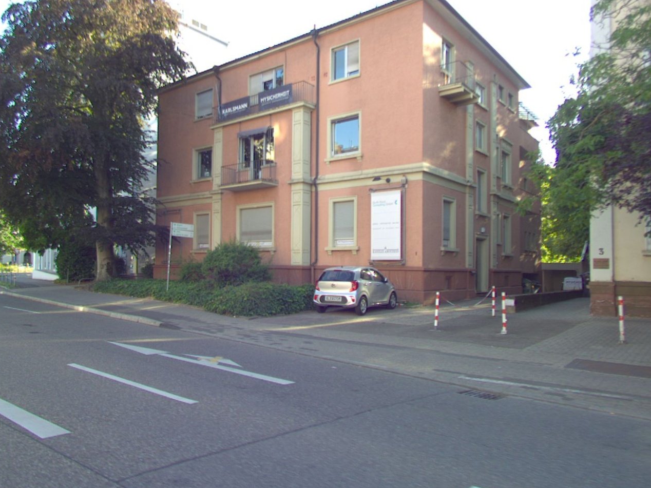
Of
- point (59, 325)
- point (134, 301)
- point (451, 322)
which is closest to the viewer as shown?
point (59, 325)

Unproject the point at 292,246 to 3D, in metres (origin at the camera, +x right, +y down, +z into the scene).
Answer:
(-1.45, 0.08, 22.03)

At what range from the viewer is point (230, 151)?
24.5m

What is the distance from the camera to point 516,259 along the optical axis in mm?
28929

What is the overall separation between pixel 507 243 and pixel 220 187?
1525 cm

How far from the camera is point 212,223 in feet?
81.7

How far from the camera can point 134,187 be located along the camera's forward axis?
2798cm

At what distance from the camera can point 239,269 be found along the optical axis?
1723 cm

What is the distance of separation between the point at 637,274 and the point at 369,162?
376 inches

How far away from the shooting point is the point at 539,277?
129ft

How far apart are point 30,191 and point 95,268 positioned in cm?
685

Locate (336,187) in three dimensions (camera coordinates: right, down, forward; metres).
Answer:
(0.39, -2.32, 21.73)

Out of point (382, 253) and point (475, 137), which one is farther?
point (475, 137)

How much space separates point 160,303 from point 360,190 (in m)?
9.01

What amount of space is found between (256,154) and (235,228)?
4866 millimetres

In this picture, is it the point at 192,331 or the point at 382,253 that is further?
the point at 382,253

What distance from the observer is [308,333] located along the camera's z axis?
12.5m

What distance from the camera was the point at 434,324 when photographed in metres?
14.6

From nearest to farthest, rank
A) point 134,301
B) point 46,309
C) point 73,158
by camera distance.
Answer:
point 46,309
point 134,301
point 73,158

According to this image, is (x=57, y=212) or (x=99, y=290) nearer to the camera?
(x=99, y=290)

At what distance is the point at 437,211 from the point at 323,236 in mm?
4673

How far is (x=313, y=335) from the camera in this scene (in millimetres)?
12161

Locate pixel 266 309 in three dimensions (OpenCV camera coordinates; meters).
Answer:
(-1.80, 1.94, 15.42)
